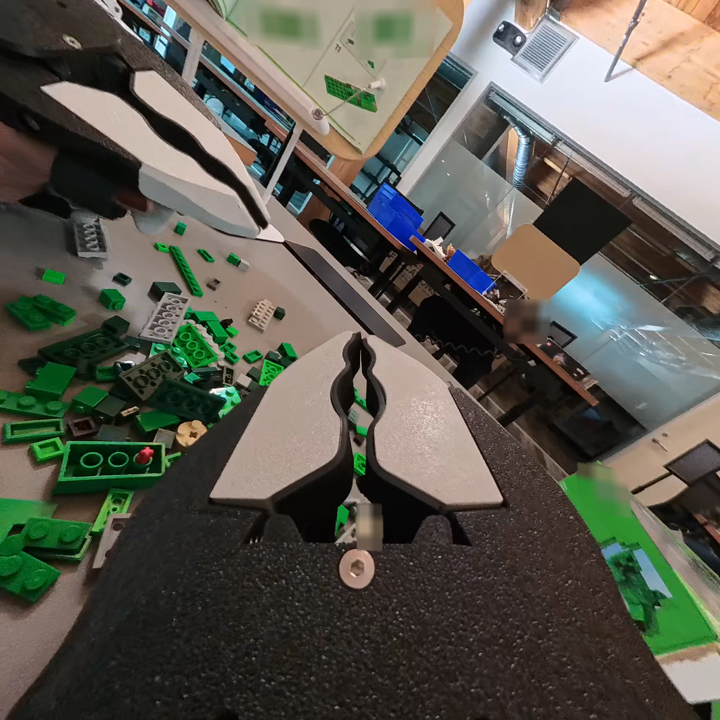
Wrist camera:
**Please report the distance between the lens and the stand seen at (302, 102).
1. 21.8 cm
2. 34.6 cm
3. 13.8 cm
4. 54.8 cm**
2.

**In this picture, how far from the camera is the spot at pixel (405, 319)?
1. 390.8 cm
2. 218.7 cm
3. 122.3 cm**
1.

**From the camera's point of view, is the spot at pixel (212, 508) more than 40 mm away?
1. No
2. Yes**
2.

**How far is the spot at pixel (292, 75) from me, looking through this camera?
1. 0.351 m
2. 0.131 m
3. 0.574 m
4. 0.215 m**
1.

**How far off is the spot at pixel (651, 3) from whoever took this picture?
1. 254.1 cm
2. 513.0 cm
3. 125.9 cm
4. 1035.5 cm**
1.

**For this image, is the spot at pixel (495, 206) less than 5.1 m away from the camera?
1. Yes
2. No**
1.

